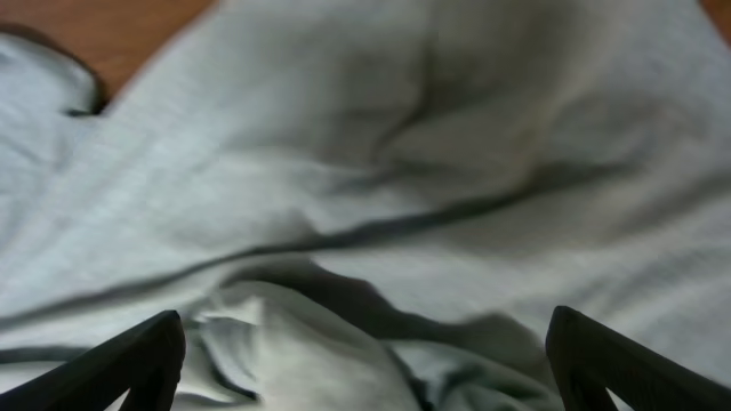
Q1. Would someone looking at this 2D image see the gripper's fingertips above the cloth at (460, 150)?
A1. No

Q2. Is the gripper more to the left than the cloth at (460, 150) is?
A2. Yes

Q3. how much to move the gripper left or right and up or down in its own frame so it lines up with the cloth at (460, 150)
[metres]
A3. right: 0.045, then up: 0.022

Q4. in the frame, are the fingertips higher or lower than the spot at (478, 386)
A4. Higher

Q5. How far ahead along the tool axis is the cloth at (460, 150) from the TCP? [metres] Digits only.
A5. 0.096

